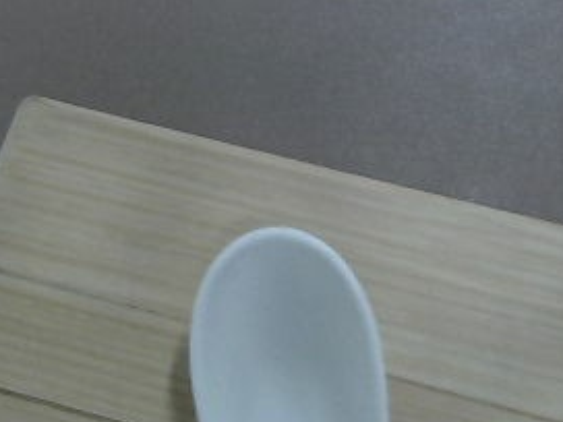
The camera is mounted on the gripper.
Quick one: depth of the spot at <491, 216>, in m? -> In this image, the depth of the spot at <491, 216> is roughly 0.204 m.
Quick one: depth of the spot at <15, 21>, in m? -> In this image, the depth of the spot at <15, 21> is roughly 0.237 m.
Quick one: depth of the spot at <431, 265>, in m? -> In this image, the depth of the spot at <431, 265> is roughly 0.200 m.
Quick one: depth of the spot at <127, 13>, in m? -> In this image, the depth of the spot at <127, 13> is roughly 0.239 m.
